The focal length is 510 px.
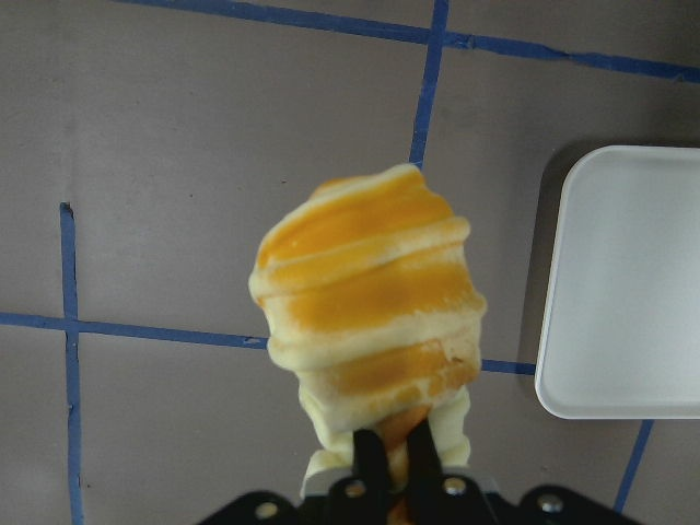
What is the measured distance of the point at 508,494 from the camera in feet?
1.47

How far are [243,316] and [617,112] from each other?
30.8cm

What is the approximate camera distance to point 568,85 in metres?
0.35

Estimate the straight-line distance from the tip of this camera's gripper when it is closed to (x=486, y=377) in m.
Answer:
0.27

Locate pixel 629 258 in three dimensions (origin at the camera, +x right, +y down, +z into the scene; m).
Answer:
(0.210, -0.004, 0.383)

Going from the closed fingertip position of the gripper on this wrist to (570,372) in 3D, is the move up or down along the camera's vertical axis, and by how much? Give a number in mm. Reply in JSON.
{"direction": "down", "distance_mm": 29}

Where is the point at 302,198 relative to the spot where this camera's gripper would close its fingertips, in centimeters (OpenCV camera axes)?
(-4.7, -10.5, 20.3)

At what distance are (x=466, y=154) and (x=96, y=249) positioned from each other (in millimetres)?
275

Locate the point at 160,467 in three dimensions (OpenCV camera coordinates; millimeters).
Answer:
(-160, 170, 424)

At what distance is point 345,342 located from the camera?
0.459 ft

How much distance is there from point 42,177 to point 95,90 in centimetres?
7.3

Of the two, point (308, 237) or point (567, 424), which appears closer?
point (308, 237)

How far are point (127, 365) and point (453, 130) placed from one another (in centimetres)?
30.3

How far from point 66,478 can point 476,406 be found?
0.35 m

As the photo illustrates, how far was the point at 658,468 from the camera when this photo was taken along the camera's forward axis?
0.45 m

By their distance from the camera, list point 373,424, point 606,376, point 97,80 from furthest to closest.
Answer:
point 606,376 > point 97,80 > point 373,424

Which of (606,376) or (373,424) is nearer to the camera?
(373,424)

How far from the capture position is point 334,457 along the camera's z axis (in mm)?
149

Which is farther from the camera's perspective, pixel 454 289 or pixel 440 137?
pixel 440 137

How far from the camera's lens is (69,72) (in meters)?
0.33

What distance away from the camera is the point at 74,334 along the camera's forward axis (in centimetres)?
38.6

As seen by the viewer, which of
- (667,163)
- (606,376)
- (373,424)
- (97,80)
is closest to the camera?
(373,424)

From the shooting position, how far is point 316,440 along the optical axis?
1.387 feet

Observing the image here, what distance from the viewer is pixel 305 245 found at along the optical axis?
148 mm

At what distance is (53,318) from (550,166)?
1.263 feet

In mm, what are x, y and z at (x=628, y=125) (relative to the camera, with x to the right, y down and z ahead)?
(196, -99, 358)

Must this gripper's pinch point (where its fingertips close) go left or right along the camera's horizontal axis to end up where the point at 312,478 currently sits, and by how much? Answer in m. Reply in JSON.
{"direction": "left", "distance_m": 0.022}
